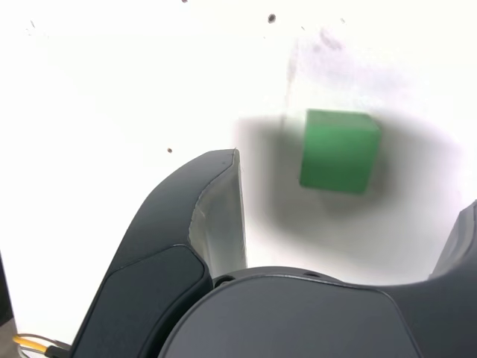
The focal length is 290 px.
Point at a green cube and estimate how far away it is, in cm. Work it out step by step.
Location: (341, 139)
Opposite edges: (304, 147), (376, 155)
Span in pixels = √((376 - 304)² + (155 - 147)²) = 72 px
True span ≈ 4.0 cm
Depth = focal length × true span / span in pixels = 290 × 4.0 / 72 = 16.1 cm
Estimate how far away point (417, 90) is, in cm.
17.8
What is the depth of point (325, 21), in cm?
17.5
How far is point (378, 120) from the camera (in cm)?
19.0
